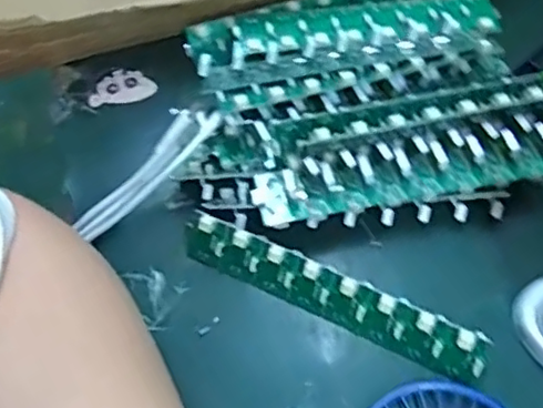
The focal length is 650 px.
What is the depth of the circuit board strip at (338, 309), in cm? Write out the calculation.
Edges: (186, 231), (487, 365)
True span ≈ 16.5 cm
Span in the image = √((487 - 186)² + (365 - 231)²) = 329 px
Distance = focal length × true span / span in the image = 650 × 16.5 / 329 = 32.6 cm
